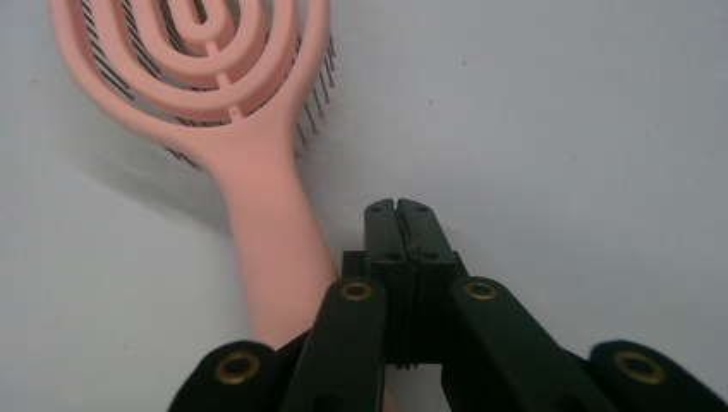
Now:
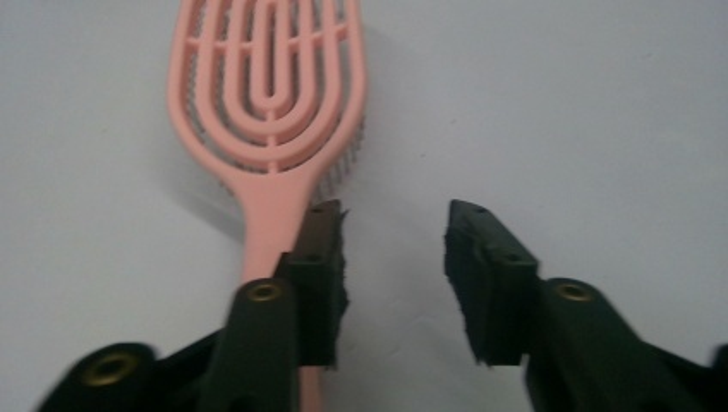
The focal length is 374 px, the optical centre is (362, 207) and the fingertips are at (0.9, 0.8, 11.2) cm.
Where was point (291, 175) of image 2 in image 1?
[261, 117]
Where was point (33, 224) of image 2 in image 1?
out of view
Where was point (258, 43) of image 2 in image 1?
out of view
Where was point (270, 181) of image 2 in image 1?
[237, 129]
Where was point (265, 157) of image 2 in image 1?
[220, 102]
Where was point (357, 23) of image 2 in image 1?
out of view
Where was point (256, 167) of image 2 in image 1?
[210, 120]
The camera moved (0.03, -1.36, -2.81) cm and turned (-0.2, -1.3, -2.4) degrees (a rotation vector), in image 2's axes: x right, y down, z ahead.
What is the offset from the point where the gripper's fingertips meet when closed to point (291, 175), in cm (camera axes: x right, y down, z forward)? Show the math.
Same point in image 1: (261, 117)
Lens distortion: small
Corrected for the turn = (261, 117) rotated by (0.2, 1.3, 2.4) degrees = (274, 112)
Disparity in y = 112 - 175 = -63 px
Pixels from centre = 112 - 207 = -95 px
Depth = (focal length * move down - pixels from centre * move ahead) / disparity = (374 * (-1.36) - (-95) * (-2.81)) / (-63) = (-508.64 - 266.95) / (-63) = -775.59 / (-63) = 12.3 cm
Right of the camera = (x - centre x) * depth / focal length = (291 - 362) * 12.3 / 374 = -2.3 cm
Down from the camera = (y - centre y) * depth / focal length = (175 - 207) * 12.3 / 374 = -1.1 cm
From the fingertips = (right, down, depth) - fingertips = (-2.3, -1.1, 12.3) - (0.9, 0.8, 11.2) = (-3.2, -1.9, 1.1) cm
If I closed now, would that point be between the fingertips? no
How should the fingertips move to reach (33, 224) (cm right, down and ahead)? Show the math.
Same point in image 1: out of view, so can't triangulate
Estimated depth: about 14.4 cm
Right of the camera = (x - centre x) * depth / focal length = (33 - 362) * 14.4 / 374 = -12.7 cm
Down from the camera = (y - centre y) * depth / focal length = (224 - 207) * 14.4 / 374 = 0.7 cm
From the fingertips = (right, down, depth) - fingertips = (-12.7, 0.7, 14.4) - (0.9, 0.8, 11.2) = (-13.6, -0.1, 3.2) cm
If I closed now, would that point be between the fingertips? no
